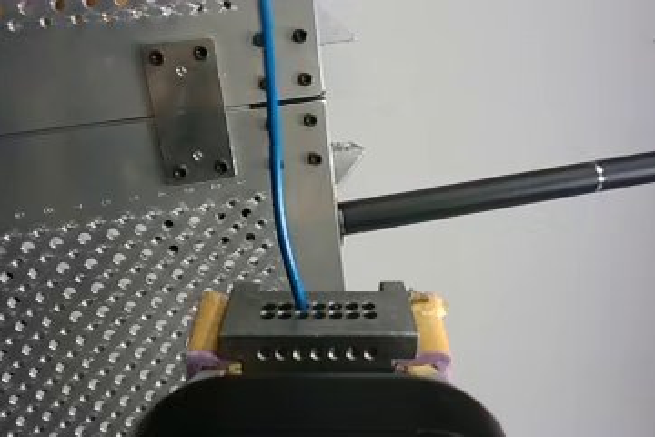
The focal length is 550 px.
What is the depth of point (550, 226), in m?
1.005
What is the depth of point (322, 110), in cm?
41.4
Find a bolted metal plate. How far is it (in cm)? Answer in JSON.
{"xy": [181, 62], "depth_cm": 38.3}
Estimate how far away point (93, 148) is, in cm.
39.1
